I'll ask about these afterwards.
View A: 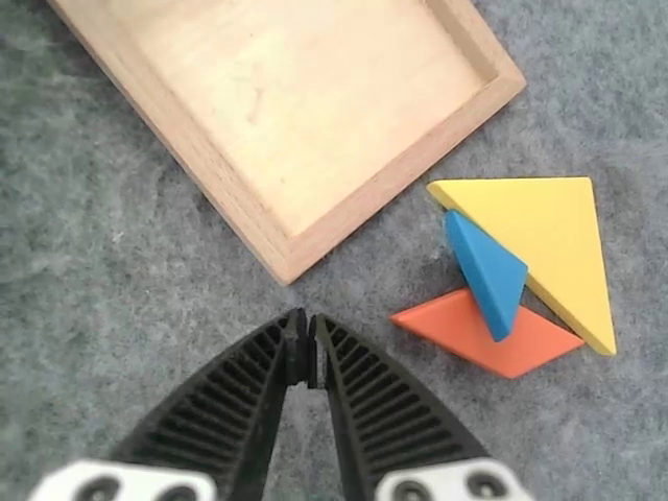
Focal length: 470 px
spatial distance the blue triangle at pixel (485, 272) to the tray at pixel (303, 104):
0.08 m
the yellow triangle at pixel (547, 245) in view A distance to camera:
0.17 m
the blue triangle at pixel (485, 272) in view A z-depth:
0.16 m
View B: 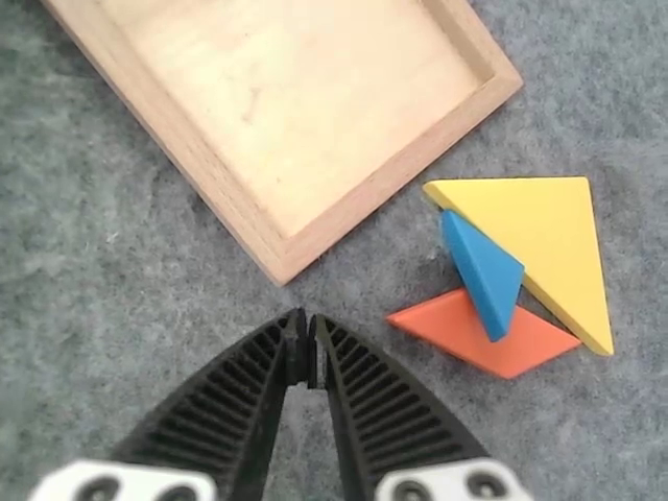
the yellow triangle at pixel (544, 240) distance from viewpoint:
0.17 m
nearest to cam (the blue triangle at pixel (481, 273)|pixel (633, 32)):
the blue triangle at pixel (481, 273)
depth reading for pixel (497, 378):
0.17 m
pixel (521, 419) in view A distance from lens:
0.17 m
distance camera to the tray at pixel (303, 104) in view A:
0.16 m
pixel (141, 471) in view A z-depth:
0.07 m
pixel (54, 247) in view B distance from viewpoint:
0.14 m
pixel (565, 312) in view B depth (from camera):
0.18 m
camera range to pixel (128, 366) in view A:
0.14 m
